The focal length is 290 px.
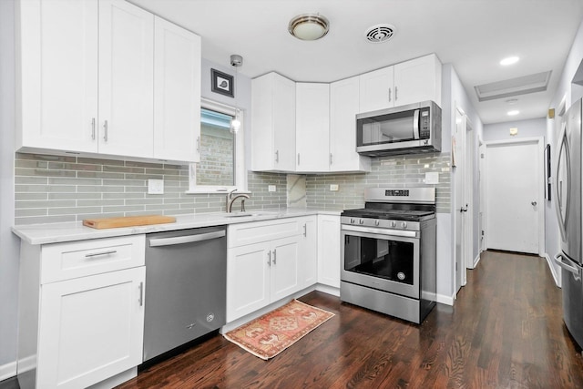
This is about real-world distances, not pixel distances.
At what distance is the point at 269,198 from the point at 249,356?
6.07 feet

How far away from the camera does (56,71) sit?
1.67 meters

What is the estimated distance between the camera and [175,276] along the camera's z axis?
1.90 m

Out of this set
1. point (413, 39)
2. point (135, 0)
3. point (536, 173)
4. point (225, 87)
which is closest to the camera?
point (135, 0)

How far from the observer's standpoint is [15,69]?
1738 millimetres

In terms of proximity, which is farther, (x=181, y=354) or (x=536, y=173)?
(x=536, y=173)

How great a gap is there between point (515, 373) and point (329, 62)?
2.85 meters

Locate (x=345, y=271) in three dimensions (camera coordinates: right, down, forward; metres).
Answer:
(0.54, 0.77, 2.93)

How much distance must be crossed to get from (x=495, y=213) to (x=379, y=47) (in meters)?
4.47

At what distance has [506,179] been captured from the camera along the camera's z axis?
5.33 metres

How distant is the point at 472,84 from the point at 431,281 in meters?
2.39

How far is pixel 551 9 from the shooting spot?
2.07 meters

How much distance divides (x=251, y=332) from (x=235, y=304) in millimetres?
257

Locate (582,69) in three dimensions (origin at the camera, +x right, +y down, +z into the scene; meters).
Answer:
(2.30, -0.99, 2.32)

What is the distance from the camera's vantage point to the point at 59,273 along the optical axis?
144cm

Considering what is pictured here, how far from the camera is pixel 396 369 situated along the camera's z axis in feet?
6.13

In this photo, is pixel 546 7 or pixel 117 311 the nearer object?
pixel 117 311

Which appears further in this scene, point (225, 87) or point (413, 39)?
point (225, 87)

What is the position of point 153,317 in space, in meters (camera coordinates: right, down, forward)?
(-0.85, 0.75, 1.80)

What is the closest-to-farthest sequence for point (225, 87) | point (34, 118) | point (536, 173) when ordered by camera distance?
point (34, 118), point (225, 87), point (536, 173)

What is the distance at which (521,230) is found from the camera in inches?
205

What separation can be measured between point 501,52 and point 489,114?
2.54 metres

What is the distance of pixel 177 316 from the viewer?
6.28 feet
